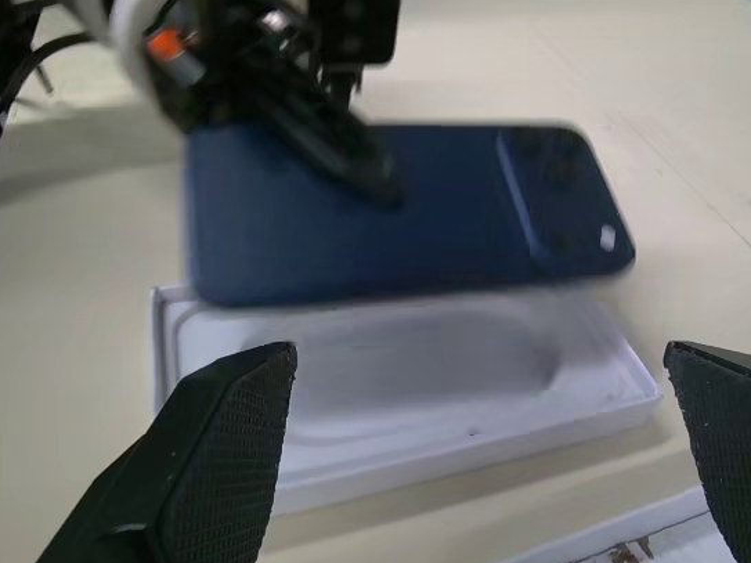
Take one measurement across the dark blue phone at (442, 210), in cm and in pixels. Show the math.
Actual size ≈ 15.5 cm
Endpoints: (188, 216), (616, 207)
Size in the image = √((616 − 188)² + (216 − 207)²) = 428 px
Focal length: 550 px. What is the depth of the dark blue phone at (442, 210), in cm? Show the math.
Distance = focal length × actual size ÷ size in the image = 550 × 15.5 ÷ 428 = 19.9 cm
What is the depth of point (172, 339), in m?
0.21
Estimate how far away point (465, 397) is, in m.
0.22
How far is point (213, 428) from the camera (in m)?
0.07
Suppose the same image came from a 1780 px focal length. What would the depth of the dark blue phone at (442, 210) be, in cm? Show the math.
Distance = focal length × actual size ÷ size in the image = 1780 × 15.5 ÷ 428 = 64.5 cm
